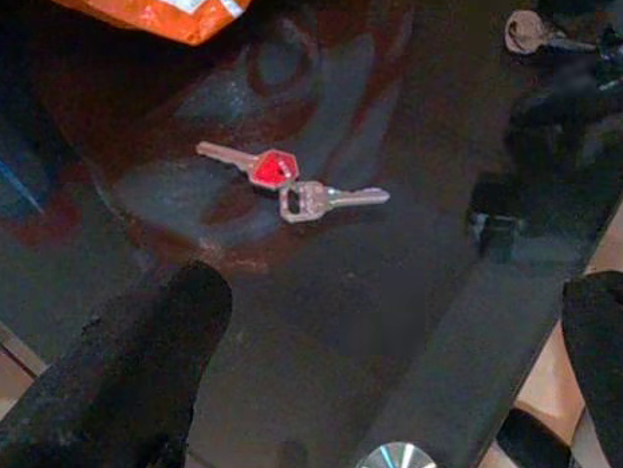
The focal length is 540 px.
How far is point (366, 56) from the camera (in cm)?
27.5
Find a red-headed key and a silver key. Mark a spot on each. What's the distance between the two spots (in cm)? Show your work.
Red-headed key: pixel (272, 168), depth ≈ 24.1 cm
Silver key: pixel (304, 200), depth ≈ 23.3 cm
Gap in the image plane ≈ 2.1 cm
Depth gap = 24.1 − 23.3 = 0.8 cm
Distance = √(gap in the image plane² + depth gap²) = √(2.1² + 0.8²) = 2.2 cm
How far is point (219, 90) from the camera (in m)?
0.27
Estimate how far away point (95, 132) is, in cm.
25.6
